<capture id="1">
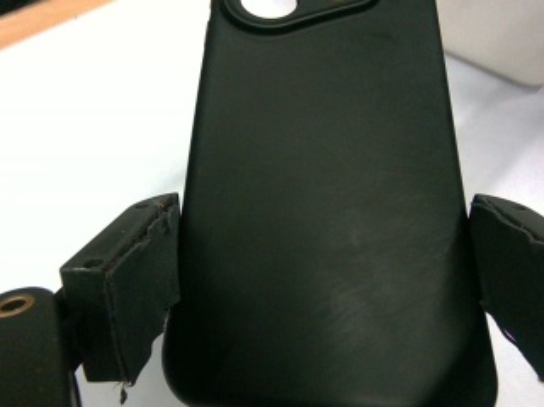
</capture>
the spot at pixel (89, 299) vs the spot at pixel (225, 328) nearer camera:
the spot at pixel (89, 299)
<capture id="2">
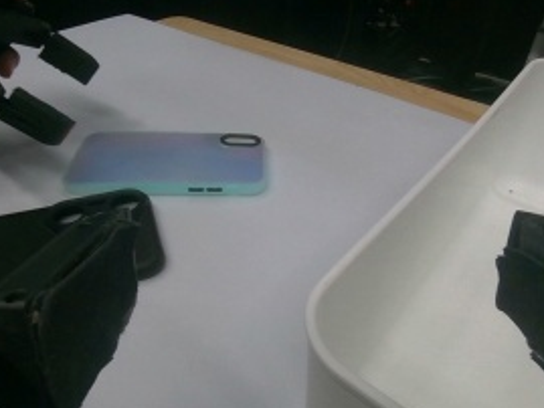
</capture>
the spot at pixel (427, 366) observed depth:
20.9 cm
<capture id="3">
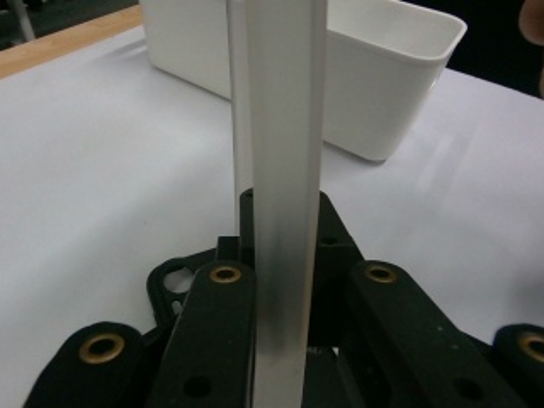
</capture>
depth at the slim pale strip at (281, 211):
7.1 cm
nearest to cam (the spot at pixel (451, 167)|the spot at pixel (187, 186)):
the spot at pixel (187, 186)
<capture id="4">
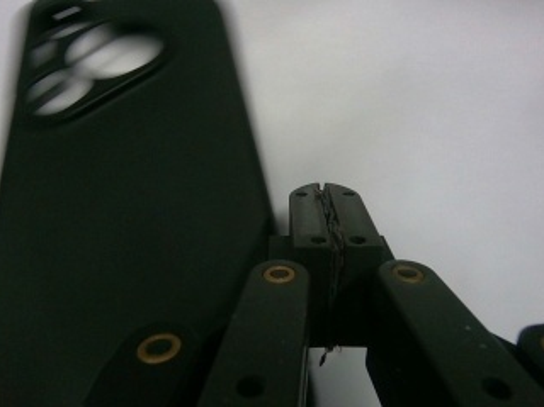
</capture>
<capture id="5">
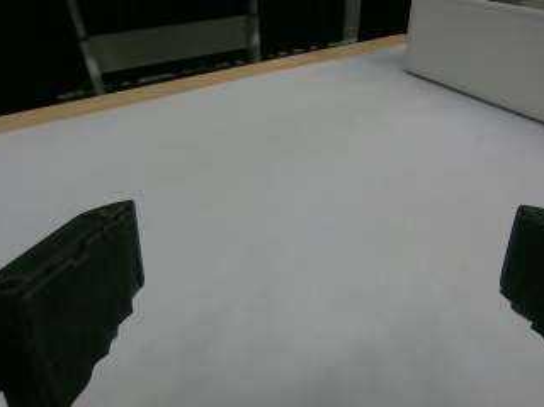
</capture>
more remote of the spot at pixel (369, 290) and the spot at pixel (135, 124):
the spot at pixel (135, 124)
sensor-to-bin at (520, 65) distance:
34.0 cm
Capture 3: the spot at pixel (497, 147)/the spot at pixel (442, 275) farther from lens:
the spot at pixel (497, 147)
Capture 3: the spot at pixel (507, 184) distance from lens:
31.7 cm
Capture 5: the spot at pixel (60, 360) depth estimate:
6.3 cm
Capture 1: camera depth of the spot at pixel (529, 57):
24.5 cm
